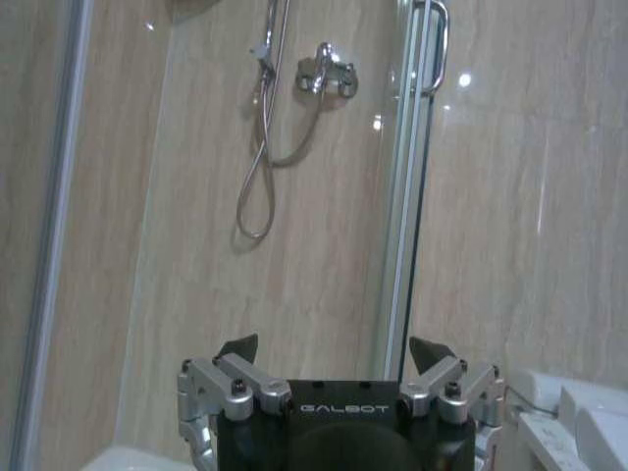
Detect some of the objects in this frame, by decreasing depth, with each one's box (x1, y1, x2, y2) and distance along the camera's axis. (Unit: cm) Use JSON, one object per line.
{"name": "chrome shower faucet", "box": [295, 42, 358, 98], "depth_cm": 99.9}
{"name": "white toilet", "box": [497, 370, 628, 471], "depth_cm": 74.2}
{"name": "glass shower door", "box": [0, 0, 71, 469], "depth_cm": 67.5}
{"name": "glass shower door", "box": [375, 0, 449, 380], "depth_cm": 63.3}

